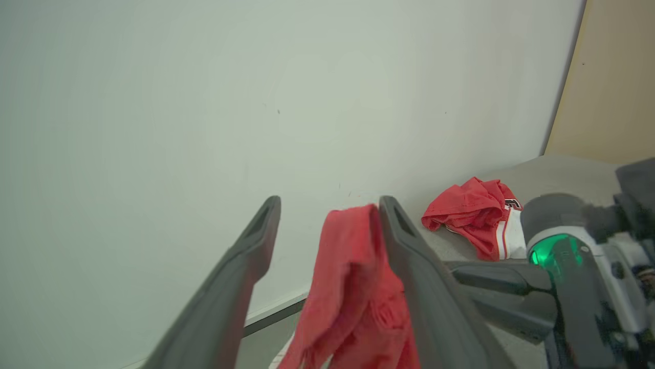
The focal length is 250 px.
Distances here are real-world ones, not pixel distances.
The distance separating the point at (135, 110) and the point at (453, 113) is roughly 85.8 centimetres.
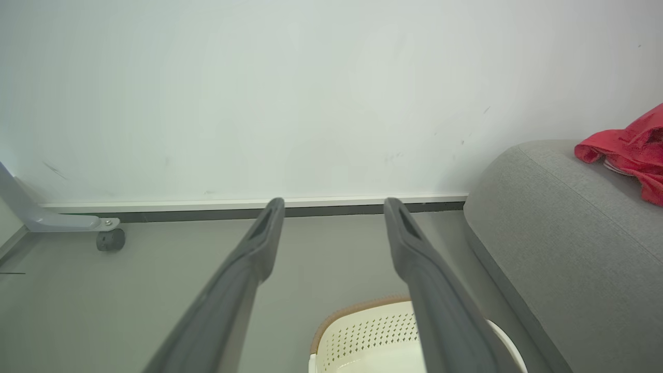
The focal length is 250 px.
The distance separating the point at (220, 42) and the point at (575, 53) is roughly 80.4 centimetres.
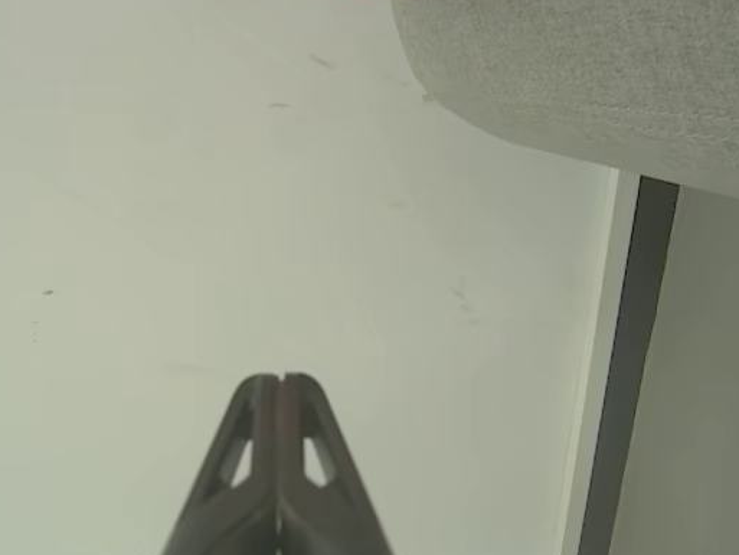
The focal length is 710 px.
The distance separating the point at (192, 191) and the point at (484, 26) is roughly 34.8 centimetres.
